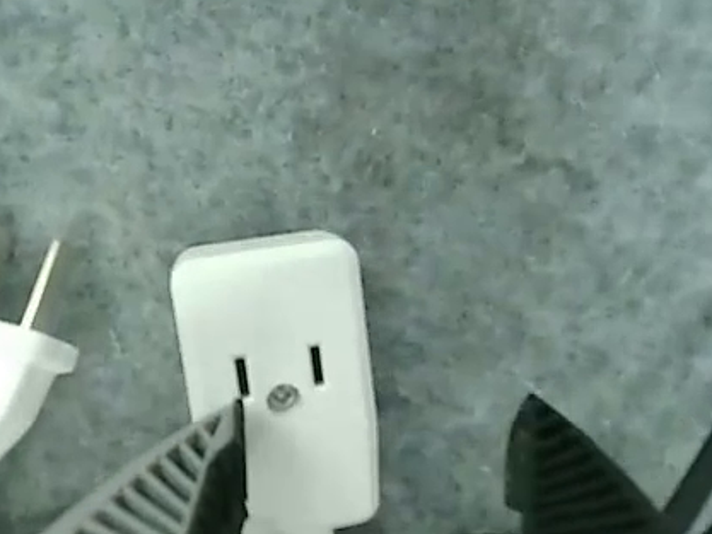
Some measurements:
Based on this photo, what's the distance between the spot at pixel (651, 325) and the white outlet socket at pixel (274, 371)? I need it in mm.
around 75 millimeters

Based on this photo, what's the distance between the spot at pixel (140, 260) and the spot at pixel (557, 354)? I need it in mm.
around 81 millimeters

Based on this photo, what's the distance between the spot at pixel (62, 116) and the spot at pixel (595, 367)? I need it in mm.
around 109 millimeters

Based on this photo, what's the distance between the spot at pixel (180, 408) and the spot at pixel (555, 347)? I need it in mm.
around 73 millimeters

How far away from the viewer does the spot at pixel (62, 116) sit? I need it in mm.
around 125 millimeters

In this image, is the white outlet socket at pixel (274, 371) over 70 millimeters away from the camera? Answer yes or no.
yes

